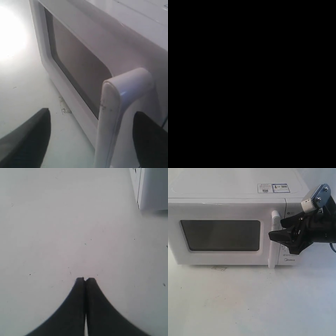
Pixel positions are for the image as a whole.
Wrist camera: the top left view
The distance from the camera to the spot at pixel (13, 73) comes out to 0.435 metres.
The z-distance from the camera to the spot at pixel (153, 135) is 0.086 metres.
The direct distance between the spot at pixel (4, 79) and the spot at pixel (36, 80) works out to 0.076 metres.
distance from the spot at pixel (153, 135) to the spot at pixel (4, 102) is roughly 0.351 metres
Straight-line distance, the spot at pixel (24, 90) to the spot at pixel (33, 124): 0.321 metres.
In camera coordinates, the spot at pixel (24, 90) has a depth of 0.396 metres.
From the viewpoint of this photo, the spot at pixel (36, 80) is 0.417 metres away.
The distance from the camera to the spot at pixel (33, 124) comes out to 0.094 metres.
